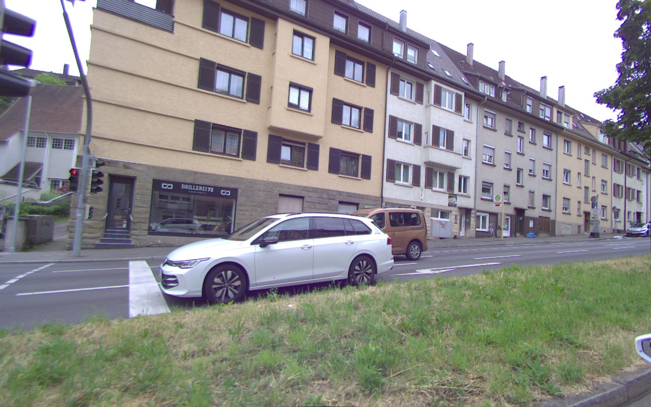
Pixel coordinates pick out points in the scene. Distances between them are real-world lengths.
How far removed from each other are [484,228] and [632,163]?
110ft

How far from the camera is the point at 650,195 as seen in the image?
49964mm

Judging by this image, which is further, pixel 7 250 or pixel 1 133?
pixel 1 133

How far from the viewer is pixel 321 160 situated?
20.2m

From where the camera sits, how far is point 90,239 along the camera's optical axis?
46.7ft

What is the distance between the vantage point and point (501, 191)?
1002 inches

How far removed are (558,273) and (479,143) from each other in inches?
935

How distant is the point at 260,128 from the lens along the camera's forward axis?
18.3 metres

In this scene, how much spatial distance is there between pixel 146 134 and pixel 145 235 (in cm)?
448

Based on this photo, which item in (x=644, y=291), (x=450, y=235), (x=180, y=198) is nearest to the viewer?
(x=644, y=291)

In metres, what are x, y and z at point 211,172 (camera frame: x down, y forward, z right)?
(-1.63, 16.79, -5.87)

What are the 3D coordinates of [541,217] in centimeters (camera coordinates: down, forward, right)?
(110, 3322, 2126)

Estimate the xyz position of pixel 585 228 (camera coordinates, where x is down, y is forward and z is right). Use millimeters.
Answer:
(2388, 37703, 29033)

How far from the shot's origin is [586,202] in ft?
124

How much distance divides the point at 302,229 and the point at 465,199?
24065 millimetres

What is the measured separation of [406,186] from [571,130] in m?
26.7

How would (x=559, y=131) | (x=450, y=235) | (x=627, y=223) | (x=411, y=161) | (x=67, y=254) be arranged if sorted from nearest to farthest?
1. (x=67, y=254)
2. (x=411, y=161)
3. (x=450, y=235)
4. (x=559, y=131)
5. (x=627, y=223)

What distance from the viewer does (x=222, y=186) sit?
56.3 ft

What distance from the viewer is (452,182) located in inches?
1032

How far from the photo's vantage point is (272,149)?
18496 mm

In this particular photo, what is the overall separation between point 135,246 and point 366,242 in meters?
11.3

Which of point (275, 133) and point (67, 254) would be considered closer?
point (67, 254)

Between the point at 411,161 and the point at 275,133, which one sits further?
the point at 411,161
